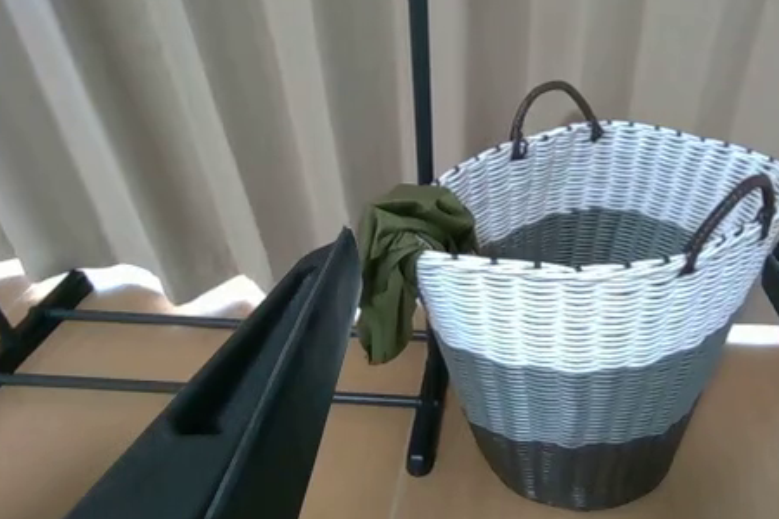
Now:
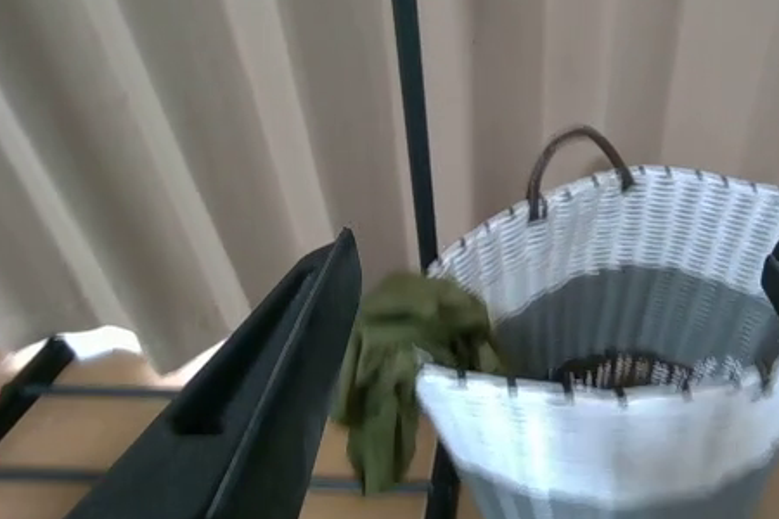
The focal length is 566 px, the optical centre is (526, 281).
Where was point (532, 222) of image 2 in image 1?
[514, 158]
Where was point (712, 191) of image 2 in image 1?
[668, 139]
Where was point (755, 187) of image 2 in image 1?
[704, 141]
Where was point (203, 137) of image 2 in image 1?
[227, 83]
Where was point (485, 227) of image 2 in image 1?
[475, 157]
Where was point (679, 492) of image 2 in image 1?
[627, 362]
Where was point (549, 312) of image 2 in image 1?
[527, 242]
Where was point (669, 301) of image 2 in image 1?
[631, 241]
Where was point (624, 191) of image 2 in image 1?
[594, 139]
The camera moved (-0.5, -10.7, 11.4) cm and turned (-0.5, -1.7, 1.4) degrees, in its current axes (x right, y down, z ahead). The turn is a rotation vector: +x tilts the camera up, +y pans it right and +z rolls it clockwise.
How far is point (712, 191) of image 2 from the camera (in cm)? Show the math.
Same point in image 1: (668, 139)
Lens distortion: small
Corrected for the turn = (668, 139) rotated by (0.5, 1.7, -1.4) degrees = (683, 129)
Disparity in y = 129 − 191 = -62 px
Pixels from centre = 129 − 281 = -152 px
Depth = (focal length × move down − pixels from centre × move ahead) ÷ disparity = (566 × (-10.7) − (-152) × 11.4) ÷ (-62) = (-6056.2 − (-1732.8)) ÷ (-62) = -4323.4 ÷ (-62) = 69.7 cm
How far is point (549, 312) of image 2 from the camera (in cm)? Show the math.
Same point in image 1: (527, 242)
Lens distortion: small
Corrected for the turn = (527, 242) rotated by (0.5, 1.7, -1.4) degrees = (543, 237)
Disparity in y = 237 − 312 = -75 px
Pixels from centre = 237 − 281 = -44 px
Depth = (focal length × move down − pixels from centre × move ahead) ÷ disparity = (566 × (-10.7) − (-44) × 11.4) ÷ (-75) = (-6056.2 − (-501.6)) ÷ (-75) = -5554.6 ÷ (-75) = 74.1 cm
